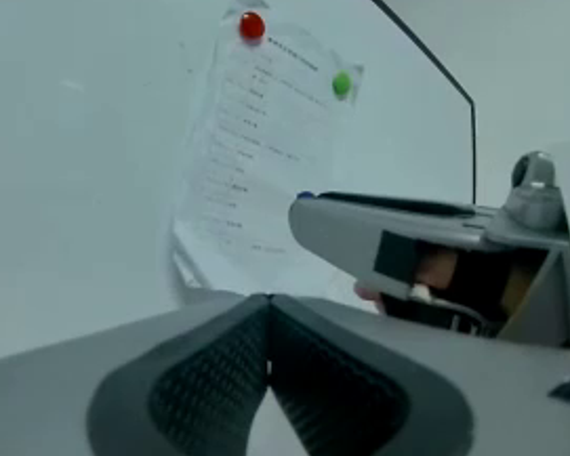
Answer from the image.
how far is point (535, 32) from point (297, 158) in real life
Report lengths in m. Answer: 1.095
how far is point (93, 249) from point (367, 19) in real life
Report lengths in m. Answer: 0.469
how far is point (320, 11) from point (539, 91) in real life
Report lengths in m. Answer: 0.888
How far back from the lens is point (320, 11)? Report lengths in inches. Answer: 13.3
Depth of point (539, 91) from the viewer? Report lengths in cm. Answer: 78.9
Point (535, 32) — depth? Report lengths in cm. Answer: 78.0
